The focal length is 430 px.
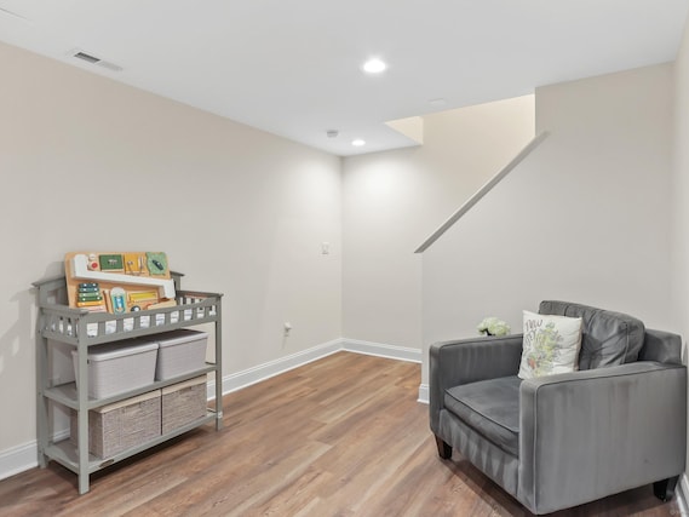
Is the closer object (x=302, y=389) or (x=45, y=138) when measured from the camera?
(x=45, y=138)

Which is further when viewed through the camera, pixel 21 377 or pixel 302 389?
pixel 302 389

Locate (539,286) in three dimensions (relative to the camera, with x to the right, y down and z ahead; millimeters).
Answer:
(1320, 189, 2910)

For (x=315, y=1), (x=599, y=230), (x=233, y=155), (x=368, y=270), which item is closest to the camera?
(x=315, y=1)

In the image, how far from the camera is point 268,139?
13.1 feet

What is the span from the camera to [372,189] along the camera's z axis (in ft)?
15.7

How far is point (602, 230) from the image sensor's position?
107 inches

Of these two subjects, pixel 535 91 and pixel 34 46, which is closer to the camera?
pixel 34 46

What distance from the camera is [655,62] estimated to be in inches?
100

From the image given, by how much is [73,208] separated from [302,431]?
199cm

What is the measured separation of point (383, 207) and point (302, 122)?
144 cm

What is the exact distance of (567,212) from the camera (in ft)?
9.29

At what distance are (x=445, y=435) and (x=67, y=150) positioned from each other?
272cm

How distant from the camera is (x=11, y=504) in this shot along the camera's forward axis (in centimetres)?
203

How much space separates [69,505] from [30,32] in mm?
2316

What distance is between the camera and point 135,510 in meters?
1.99

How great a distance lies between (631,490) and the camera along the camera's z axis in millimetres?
2128

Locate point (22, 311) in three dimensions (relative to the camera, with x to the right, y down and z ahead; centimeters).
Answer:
(-175, 29, 235)

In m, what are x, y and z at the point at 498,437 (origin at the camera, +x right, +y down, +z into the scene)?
(0.68, 0.79, 1.90)

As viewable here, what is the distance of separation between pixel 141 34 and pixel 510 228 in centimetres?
253

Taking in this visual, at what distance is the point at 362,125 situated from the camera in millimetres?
3775

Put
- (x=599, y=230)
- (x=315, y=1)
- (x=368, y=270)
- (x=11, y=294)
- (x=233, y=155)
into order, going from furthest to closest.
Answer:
(x=368, y=270), (x=233, y=155), (x=599, y=230), (x=11, y=294), (x=315, y=1)

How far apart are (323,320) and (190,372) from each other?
222 centimetres
